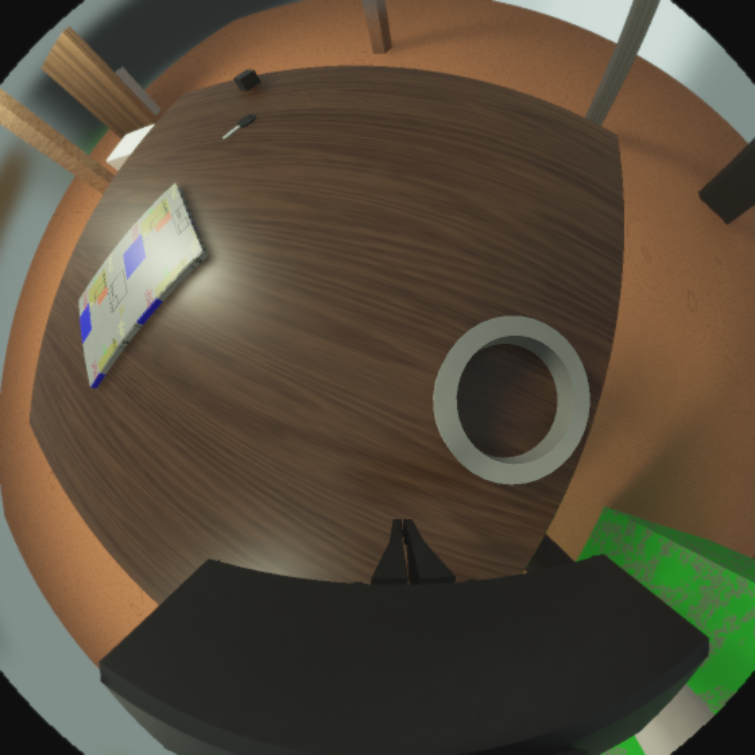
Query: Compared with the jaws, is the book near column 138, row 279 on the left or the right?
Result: Left.
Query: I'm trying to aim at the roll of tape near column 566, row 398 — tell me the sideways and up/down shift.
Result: Right: 4.2 inches and up: 2.7 inches.
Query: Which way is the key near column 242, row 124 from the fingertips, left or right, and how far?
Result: Left: 7.3 inches.
